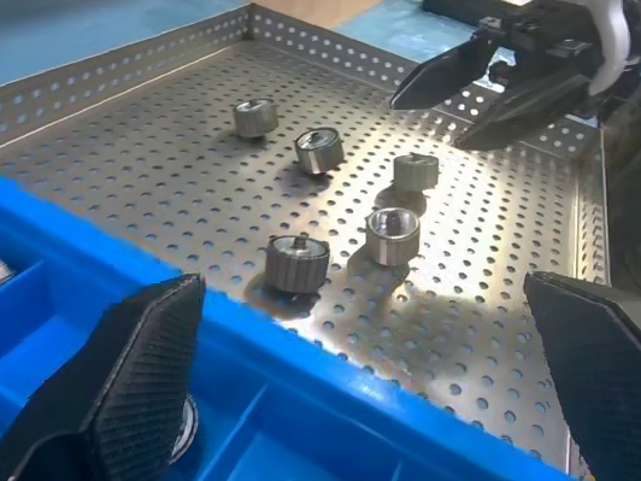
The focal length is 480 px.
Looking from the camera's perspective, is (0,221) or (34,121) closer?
(0,221)

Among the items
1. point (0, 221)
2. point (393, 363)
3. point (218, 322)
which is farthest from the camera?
point (393, 363)

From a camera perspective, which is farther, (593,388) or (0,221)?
(0,221)

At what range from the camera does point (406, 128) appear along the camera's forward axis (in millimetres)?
466

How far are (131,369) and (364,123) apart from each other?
417mm

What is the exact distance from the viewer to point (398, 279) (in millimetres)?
299

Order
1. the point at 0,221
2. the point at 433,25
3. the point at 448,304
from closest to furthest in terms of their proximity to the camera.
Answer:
the point at 0,221
the point at 448,304
the point at 433,25

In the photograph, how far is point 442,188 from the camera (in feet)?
1.290

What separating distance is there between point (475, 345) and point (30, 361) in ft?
0.740

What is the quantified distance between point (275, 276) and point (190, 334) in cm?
16.3

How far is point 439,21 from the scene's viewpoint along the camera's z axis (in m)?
0.796

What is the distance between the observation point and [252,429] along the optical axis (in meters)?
0.185

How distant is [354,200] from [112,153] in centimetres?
18.1

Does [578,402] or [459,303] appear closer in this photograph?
[578,402]

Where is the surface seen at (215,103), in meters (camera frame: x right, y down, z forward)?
(-0.096, -0.125, 0.428)

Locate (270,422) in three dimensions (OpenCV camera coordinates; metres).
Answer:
(-0.020, 0.074, 0.188)

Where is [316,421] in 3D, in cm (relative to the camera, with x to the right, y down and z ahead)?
(-0.2, 6.9, 17.6)

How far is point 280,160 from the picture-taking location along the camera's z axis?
375 millimetres

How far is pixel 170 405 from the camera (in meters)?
0.082

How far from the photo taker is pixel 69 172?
1.030ft

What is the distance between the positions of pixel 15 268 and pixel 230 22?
40.6 centimetres

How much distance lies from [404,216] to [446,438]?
0.170m

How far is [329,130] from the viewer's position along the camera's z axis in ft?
1.213
